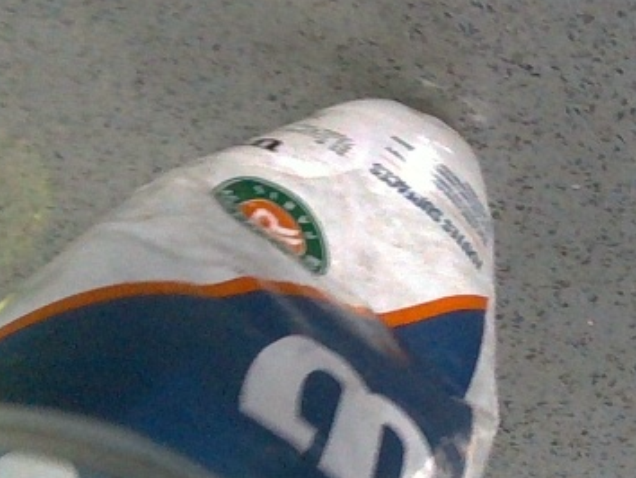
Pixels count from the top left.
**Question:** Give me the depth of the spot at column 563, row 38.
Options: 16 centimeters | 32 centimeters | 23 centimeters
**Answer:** 23 centimeters

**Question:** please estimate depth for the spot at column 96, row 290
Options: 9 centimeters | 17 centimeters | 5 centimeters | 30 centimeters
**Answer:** 9 centimeters

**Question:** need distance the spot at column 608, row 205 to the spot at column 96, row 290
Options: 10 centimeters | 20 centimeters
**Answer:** 20 centimeters

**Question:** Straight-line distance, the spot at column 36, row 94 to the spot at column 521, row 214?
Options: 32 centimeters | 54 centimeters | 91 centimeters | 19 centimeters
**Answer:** 19 centimeters

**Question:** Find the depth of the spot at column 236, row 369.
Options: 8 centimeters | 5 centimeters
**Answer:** 8 centimeters

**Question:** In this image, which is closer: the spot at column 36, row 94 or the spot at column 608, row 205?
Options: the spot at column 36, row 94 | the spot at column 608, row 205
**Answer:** the spot at column 608, row 205

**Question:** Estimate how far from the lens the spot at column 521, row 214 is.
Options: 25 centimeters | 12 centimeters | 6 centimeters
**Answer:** 25 centimeters

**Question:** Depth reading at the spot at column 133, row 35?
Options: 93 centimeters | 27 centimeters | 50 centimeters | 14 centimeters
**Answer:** 27 centimeters

